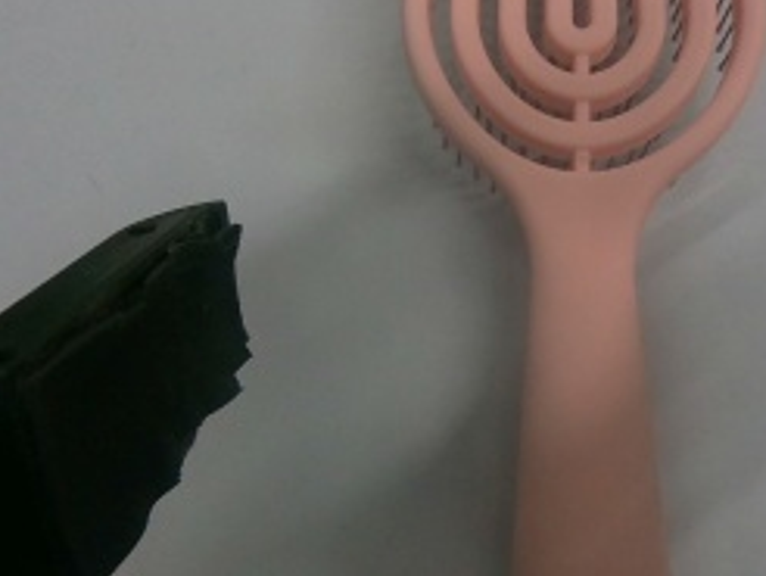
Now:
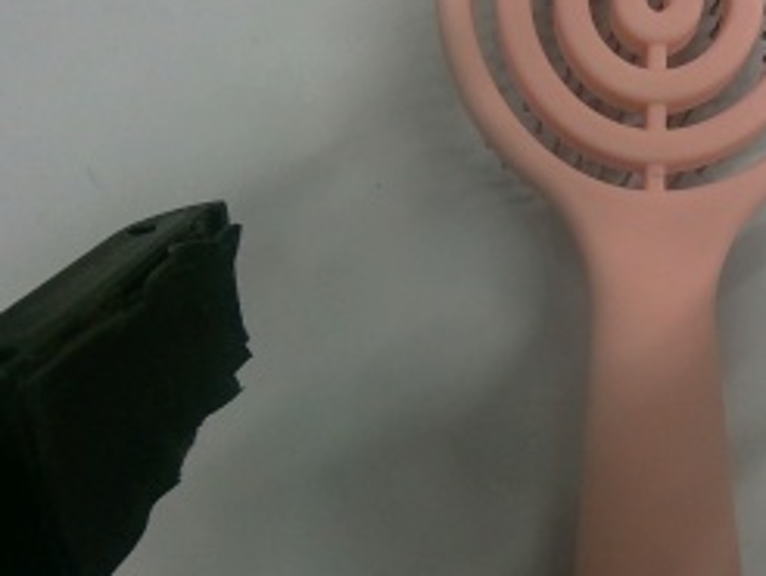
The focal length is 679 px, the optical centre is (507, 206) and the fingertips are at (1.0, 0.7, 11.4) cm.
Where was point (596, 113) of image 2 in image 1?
[534, 109]
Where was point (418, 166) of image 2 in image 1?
[387, 172]
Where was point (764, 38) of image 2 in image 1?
[668, 47]
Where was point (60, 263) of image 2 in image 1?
[61, 263]
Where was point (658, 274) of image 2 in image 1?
[586, 242]
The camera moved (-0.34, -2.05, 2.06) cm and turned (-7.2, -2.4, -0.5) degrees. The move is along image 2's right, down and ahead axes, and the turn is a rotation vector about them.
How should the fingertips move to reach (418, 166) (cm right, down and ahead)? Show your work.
Same point in image 1: (387, 172)
Lens distortion: small
Without the rotation = (387, 172) rotated by (7.2, 2.4, 0.5) degrees = (415, 85)
Parallax in y = 85 - 166 = -81 px
Pixels from centre = 85 - 206 = -121 px
Depth = (focal length × move down - pixels from centre × move ahead) / parallax = (679 × (-2.05) - (-121) × 2.06) / (-81) = (-1391.95 - (-249.26)) / (-81) = -1142.69 / (-81) = 14.1 cm
Right of the camera = (x - centre x) × depth / focal length = (418 - 507) × 14.1 / 679 = -1.8 cm
Down from the camera = (y - centre y) × depth / focal length = (166 - 206) × 14.1 / 679 = -0.8 cm
From the fingertips = (right, down, depth) - fingertips = (-1.8, -0.8, 14.1) - (1.0, 0.7, 11.4) = (-2.8, -1.5, 2.7) cm
If I closed now, would that point be between the fingertips? no
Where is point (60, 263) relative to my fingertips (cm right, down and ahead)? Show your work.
Same point in image 1: (61, 263)
Lens distortion: small
Without the rotation = (61, 263) rotated by (7.2, 2.4, 0.5) degrees = (101, 173)
Parallax in y = 173 - 263 = -90 px
Pixels from centre = 173 - 206 = -33 px
Depth = (focal length × move down - pixels from centre × move ahead) / parallax = (679 × (-2.05) - (-33) × 2.06) / (-90) = (-1391.95 - (-67.98)) / (-90) = -1323.97 / (-90) = 14.7 cm
Right of the camera = (x - centre x) × depth / focal length = (60 - 507) × 14.7 / 679 = -9.7 cm
Down from the camera = (y - centre y) × depth / focal length = (263 - 206) × 14.7 / 679 = 1.2 cm
From the fingertips = (right, down, depth) - fingertips = (-9.7, 1.2, 14.7) - (1.0, 0.7, 11.4) = (-10.7, 0.5, 3.3) cm
If I closed now, would that point be between the fingertips? no
